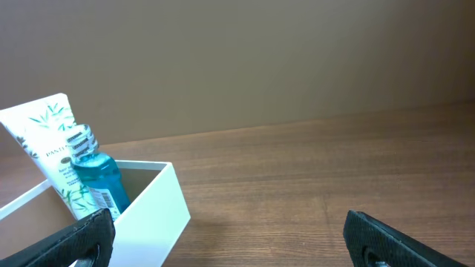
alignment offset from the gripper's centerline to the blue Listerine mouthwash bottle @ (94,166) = left: 6.8 inches / down: 3.5 inches
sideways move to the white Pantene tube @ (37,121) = left: 9.5 inches
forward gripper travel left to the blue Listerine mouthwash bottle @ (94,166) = 6.9 inches
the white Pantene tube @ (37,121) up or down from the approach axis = down
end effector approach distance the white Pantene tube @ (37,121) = 7.7 inches
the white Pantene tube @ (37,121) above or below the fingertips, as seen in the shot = above
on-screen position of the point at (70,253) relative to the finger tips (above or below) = below
